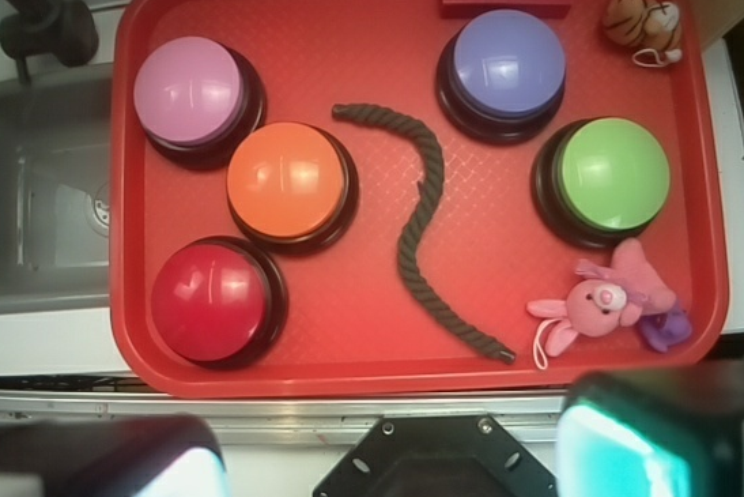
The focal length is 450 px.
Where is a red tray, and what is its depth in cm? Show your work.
Pixel: (337, 26)
Edge pixels: (112, 185), (713, 156)
Apparent size = √((713 − 112)² + (185 − 156)²) = 602 px
True size ≈ 40.4 cm
Distance = focal length × true size ÷ apparent size = 450 × 40.4 ÷ 602 = 30.2 cm
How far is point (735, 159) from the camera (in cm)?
30.8
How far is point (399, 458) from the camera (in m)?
0.269
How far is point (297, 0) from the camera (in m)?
0.312
